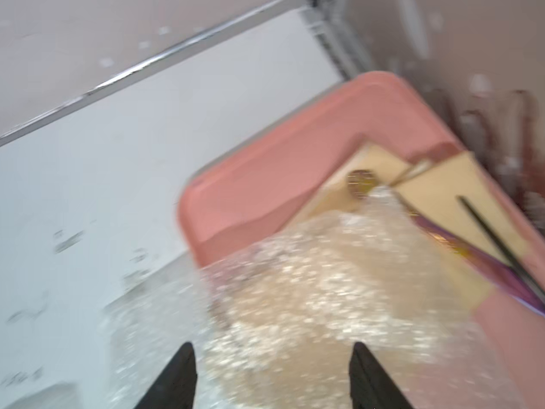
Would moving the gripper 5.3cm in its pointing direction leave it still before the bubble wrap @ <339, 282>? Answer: Yep
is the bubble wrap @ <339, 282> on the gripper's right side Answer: Yep
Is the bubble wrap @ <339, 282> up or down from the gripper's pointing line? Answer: Down
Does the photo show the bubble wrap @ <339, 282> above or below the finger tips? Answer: Above
